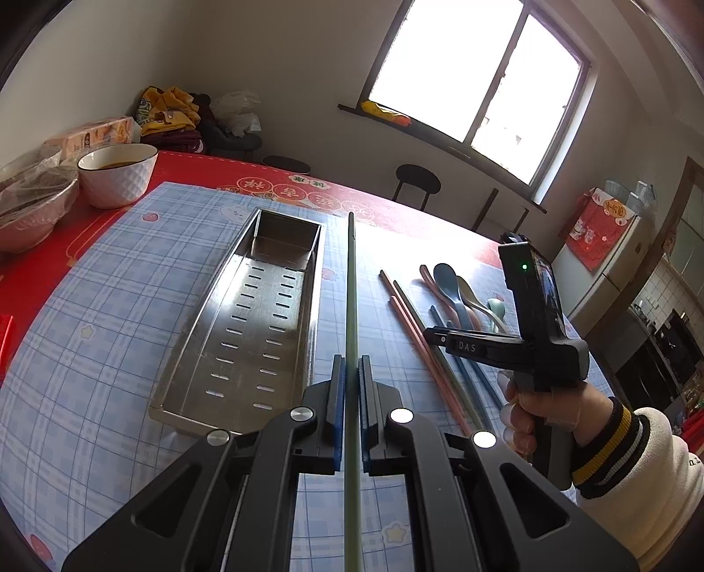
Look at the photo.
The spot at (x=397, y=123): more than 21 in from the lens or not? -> yes
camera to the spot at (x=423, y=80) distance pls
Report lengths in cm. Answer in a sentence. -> The spot at (x=423, y=80) appears at a camera distance of 109.7 cm.
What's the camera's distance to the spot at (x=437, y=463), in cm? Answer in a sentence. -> Measured from the camera, the spot at (x=437, y=463) is 5.8 cm away.
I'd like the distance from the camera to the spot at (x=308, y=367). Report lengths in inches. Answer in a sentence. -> The range from the camera to the spot at (x=308, y=367) is 7.1 in.
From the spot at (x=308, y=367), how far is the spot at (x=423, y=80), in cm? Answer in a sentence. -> A string stretched from the spot at (x=308, y=367) to the spot at (x=423, y=80) would measure 157.2 cm.
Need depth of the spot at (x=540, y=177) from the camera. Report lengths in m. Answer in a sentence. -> The spot at (x=540, y=177) has a depth from the camera of 1.475 m.
